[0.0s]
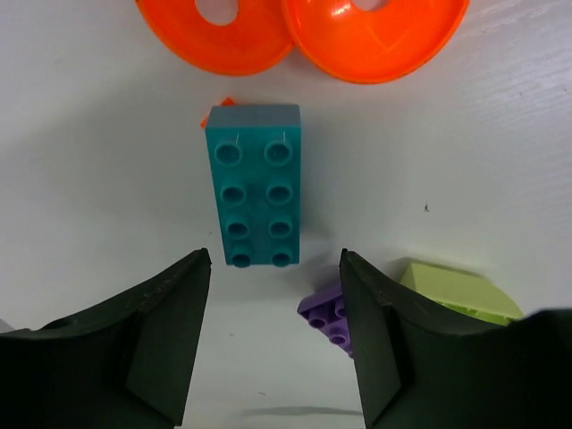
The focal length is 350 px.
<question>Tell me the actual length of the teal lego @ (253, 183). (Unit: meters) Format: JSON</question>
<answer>{"value_m": 0.064}</answer>
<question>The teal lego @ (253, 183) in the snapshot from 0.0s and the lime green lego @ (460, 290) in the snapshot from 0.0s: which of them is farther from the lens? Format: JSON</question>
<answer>{"value": "lime green lego"}</answer>
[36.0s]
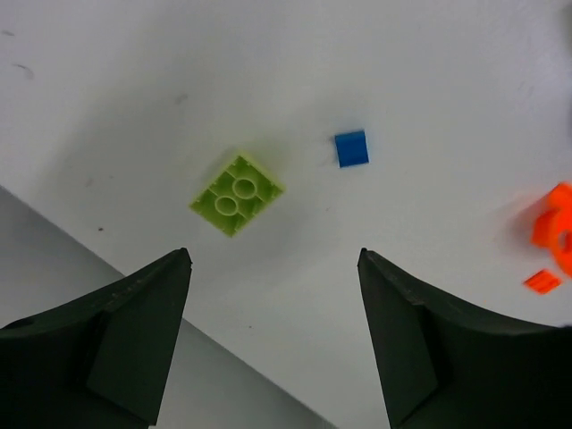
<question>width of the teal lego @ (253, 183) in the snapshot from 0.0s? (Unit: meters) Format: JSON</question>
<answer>{"value_m": 0.031}</answer>
